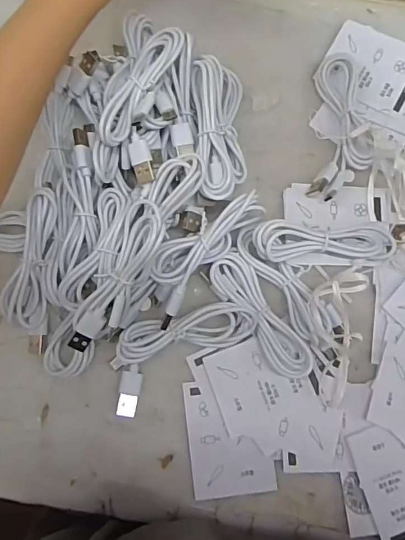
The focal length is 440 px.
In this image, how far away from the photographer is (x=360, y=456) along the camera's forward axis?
0.303 m

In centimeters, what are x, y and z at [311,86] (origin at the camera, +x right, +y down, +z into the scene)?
(8.3, -14.0, 32.5)

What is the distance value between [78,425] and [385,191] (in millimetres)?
267

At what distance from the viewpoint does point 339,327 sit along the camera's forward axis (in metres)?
0.303

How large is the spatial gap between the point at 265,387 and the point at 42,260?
0.170 metres

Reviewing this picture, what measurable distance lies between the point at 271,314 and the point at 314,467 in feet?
0.324

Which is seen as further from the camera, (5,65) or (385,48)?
(385,48)

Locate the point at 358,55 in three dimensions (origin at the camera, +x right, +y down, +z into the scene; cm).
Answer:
(12.0, -16.6, 32.7)

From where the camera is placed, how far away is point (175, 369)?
30.4 cm

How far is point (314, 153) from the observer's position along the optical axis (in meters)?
0.322

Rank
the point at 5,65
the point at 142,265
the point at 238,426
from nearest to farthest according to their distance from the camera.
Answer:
the point at 5,65 → the point at 142,265 → the point at 238,426

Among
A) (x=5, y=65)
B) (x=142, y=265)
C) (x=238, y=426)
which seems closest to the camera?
(x=5, y=65)

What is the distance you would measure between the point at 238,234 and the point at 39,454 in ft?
0.637

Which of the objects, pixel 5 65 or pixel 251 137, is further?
pixel 251 137

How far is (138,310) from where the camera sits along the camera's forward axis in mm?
301

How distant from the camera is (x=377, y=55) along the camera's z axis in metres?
0.327

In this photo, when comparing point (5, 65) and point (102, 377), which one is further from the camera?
point (102, 377)

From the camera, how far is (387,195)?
318 millimetres

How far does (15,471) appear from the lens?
29.2cm

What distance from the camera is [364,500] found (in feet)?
0.991

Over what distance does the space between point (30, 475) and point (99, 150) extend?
213 millimetres

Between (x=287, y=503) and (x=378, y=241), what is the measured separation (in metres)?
0.180

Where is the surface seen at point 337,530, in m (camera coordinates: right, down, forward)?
(0.083, 0.160, 0.301)
